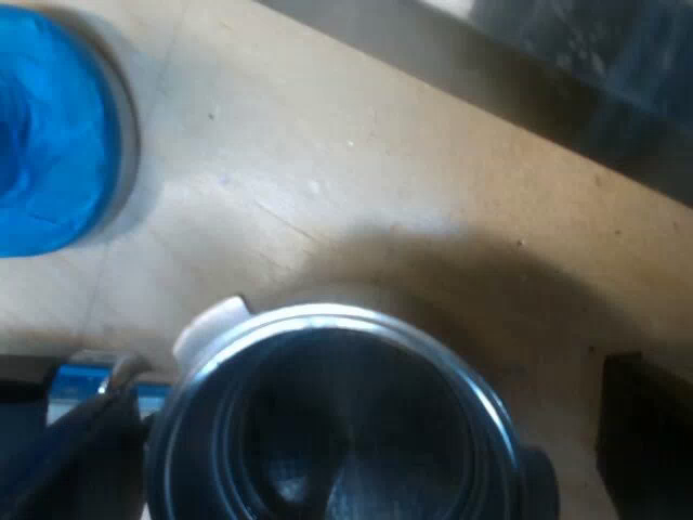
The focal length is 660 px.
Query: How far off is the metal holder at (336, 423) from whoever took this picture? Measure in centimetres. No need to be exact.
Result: 13
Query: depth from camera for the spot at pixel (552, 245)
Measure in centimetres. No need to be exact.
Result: 12
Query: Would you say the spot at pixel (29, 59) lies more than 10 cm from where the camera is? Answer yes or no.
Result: yes
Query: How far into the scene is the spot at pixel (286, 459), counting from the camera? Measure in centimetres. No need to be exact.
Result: 13
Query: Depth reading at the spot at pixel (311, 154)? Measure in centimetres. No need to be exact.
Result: 13
